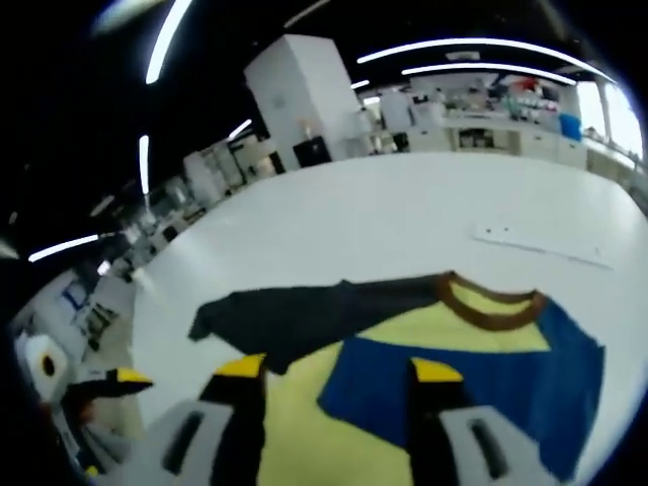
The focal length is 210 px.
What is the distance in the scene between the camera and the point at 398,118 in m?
1.731

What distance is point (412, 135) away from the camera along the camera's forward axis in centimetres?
173.4

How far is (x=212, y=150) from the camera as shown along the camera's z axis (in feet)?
14.196

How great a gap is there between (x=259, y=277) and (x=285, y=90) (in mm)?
2634

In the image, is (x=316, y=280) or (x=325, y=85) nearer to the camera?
(x=316, y=280)

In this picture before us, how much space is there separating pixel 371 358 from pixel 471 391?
0.346ft

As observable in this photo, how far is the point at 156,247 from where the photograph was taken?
2.920 metres

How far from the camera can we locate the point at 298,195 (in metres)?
0.760

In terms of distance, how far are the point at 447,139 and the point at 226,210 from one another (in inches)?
78.73

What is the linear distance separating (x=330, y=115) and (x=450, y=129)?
1380 mm

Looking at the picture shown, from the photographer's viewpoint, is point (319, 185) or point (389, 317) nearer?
point (389, 317)

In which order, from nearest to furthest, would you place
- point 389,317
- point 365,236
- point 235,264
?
point 389,317 → point 365,236 → point 235,264

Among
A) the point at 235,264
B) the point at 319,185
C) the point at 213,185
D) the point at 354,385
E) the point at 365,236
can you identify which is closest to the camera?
the point at 354,385

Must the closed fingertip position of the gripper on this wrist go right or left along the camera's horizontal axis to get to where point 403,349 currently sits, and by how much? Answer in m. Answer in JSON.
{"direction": "right", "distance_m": 0.059}

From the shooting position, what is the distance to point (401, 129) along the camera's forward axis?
1786 mm

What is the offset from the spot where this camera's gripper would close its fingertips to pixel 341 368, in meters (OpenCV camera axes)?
(-0.002, 0.052, 0.069)

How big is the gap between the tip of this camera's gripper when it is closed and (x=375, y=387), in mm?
78

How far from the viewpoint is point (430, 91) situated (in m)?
3.960

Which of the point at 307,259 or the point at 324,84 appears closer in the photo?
the point at 307,259

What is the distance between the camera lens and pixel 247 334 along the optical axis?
279 millimetres

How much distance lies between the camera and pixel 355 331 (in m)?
0.230

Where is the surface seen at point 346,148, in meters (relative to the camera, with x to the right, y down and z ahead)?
(0.175, -1.429, 2.395)

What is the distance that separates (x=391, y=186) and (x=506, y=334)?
484 millimetres

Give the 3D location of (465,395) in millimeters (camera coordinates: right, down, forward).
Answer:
(57, 57, 65)

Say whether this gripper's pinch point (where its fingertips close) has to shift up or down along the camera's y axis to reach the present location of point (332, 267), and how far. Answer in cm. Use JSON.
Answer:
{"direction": "up", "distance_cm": 4.6}

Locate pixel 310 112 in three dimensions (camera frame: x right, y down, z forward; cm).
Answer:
(-26.2, -173.9, 202.5)

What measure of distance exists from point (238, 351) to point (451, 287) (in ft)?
0.960
